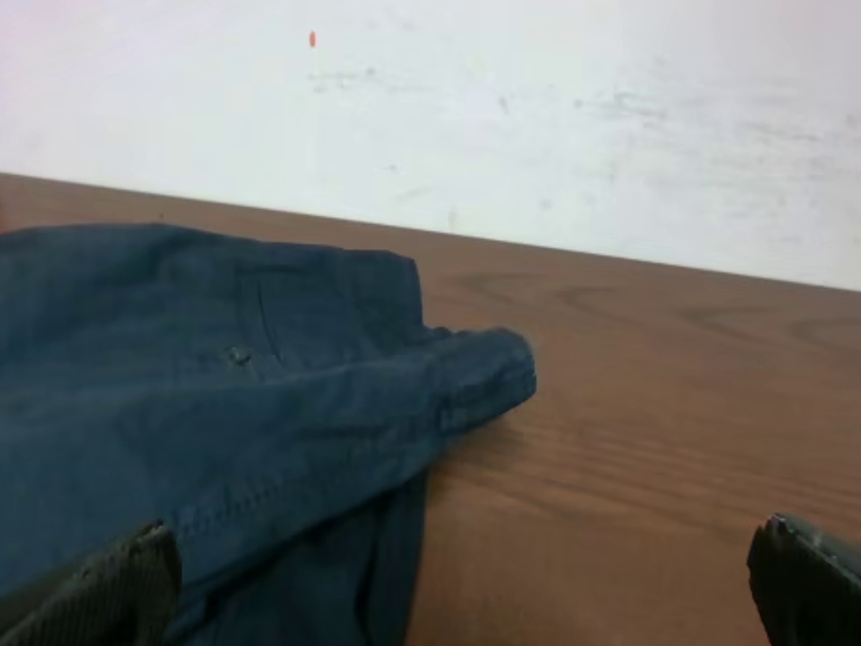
From the wrist camera, does the dark cloth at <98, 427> show up left or right of the gripper?

left

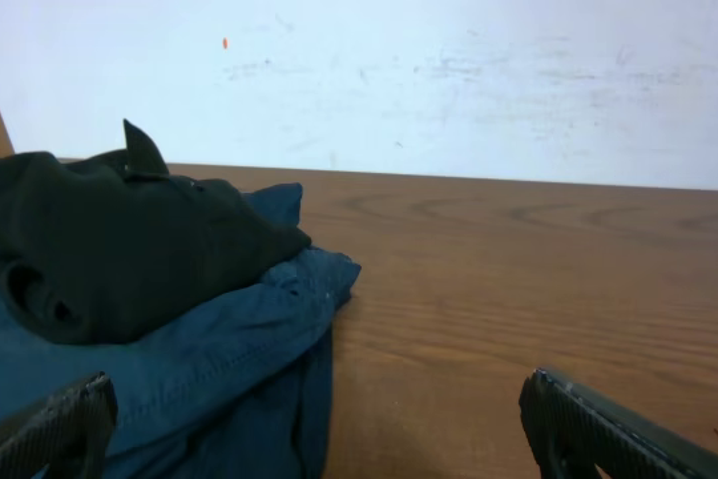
From the wrist camera, does the dark cloth at <107, 244> show up left or right of the gripper?

left

